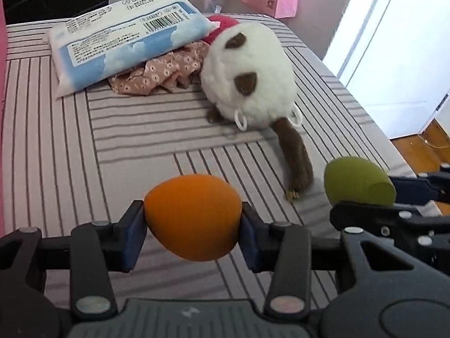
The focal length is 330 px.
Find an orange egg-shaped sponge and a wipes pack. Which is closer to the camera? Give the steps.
Orange egg-shaped sponge: pixel (192, 214), depth ≈ 13.4 cm
Wipes pack: pixel (96, 46), depth ≈ 26.5 cm
Comparison: 13.4 < 26.5
Closer: orange egg-shaped sponge
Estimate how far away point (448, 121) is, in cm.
127.8
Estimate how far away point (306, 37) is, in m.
0.861
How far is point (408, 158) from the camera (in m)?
1.271
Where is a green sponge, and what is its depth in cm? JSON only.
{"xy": [354, 180], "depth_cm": 18.2}
